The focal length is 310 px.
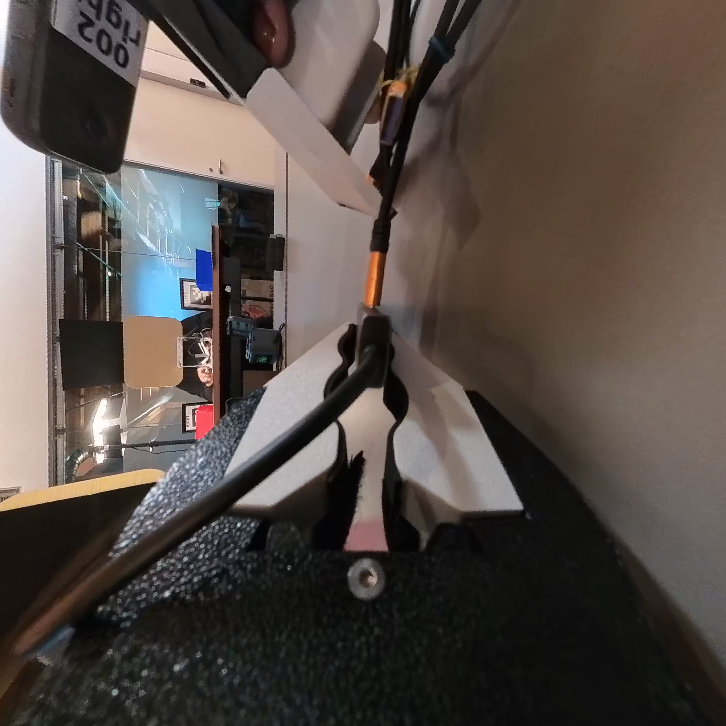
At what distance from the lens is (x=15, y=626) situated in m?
0.35

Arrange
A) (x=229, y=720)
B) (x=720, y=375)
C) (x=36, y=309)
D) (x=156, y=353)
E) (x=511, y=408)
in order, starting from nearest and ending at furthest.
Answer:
(x=229, y=720), (x=720, y=375), (x=511, y=408), (x=156, y=353), (x=36, y=309)

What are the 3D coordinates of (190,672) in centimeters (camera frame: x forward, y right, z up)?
(4.1, -2.2, -4.0)

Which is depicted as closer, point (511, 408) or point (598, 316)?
point (598, 316)

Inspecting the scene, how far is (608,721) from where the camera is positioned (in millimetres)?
38

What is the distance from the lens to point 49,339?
305.0cm

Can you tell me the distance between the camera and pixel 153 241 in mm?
3426

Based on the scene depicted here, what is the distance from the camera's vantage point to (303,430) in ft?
0.25

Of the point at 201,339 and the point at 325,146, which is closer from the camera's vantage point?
the point at 325,146

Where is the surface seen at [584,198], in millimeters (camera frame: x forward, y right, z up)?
(80, 57, 43)

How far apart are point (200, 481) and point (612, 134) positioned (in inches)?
4.88

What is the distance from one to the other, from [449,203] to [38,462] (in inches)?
174.01

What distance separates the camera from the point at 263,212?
12.687ft

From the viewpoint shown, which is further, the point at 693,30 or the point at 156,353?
the point at 156,353

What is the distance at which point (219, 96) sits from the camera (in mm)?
3565

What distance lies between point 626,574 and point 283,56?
176 mm

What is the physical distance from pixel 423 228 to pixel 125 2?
0.18m

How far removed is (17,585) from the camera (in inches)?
14.28

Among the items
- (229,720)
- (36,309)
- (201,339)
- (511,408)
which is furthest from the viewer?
(36,309)

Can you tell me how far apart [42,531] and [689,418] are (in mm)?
596

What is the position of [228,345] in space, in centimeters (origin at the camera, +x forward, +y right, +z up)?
(170.9, -72.8, 10.0)

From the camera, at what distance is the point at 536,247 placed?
93 mm

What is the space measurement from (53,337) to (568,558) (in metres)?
4.30
